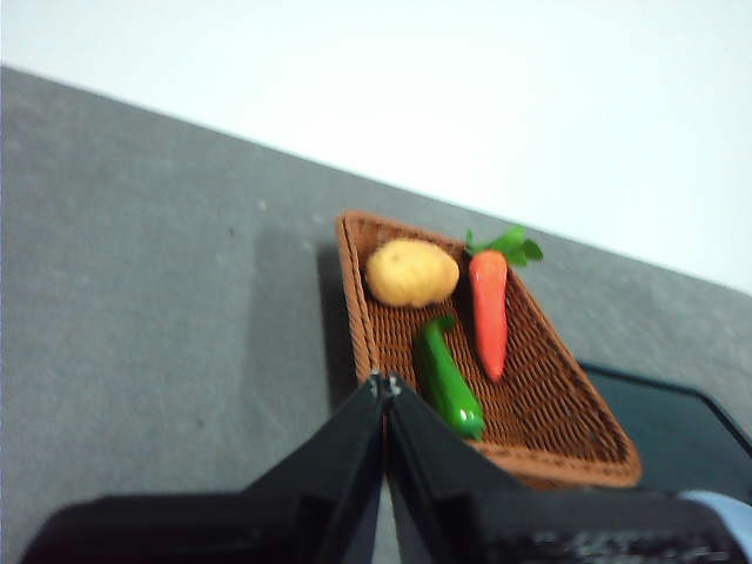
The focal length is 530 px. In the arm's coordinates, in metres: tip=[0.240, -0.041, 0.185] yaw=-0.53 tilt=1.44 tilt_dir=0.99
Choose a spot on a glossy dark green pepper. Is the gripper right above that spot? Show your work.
Glossy dark green pepper: pixel (447, 376)
Where the gripper would land: below the picture
Offset right in the picture ≈ 0.099 m
Offset up in the picture ≈ 0.197 m
Picture right, in the arm's axes = (cos(yaw), sin(yaw)) = (cos(-0.53), sin(-0.53)) = (0.863, -0.506)
Picture up, in the arm's axes = (-sin(yaw), cos(yaw)) = (0.506, 0.863)
Move = offset right × picture right + offset up × picture up = 0.099 × (0.863, -0.506) + 0.197 × (0.506, 0.863) = (0.185, 0.120) m
Target = tip + move = (0.240, -0.041) + (0.185, 0.120) = (0.425, 0.079) m
Length of the move = √(0.185² + 0.120²) = 0.221 m
Lined up (within 0.02 m)? 0.221 ≥ 0.02, so no
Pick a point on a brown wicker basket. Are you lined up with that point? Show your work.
Brown wicker basket: pixel (564, 411)
Where the gripper would land: below the picture
Offset right in the picture ≈ 0.198 m
Offset up in the picture ≈ 0.204 m
Picture right, in the arm's axes = (cos(yaw), sin(yaw)) = (cos(-0.53), sin(-0.53)) = (0.863, -0.506)
Picture up, in the arm's axes = (-sin(yaw), cos(yaw)) = (0.506, 0.863)
Move = offset right × picture right + offset up × picture up = 0.198 × (0.863, -0.506) + 0.204 × (0.506, 0.863) = (0.274, 0.076) m
Target = tip + move = (0.240, -0.041) + (0.274, 0.076) = (0.514, 0.035) m
Length of the move = √(0.274² + 0.076²) = 0.284 m
Lined up (within 0.02 m)? 0.284 ≥ 0.02, so no
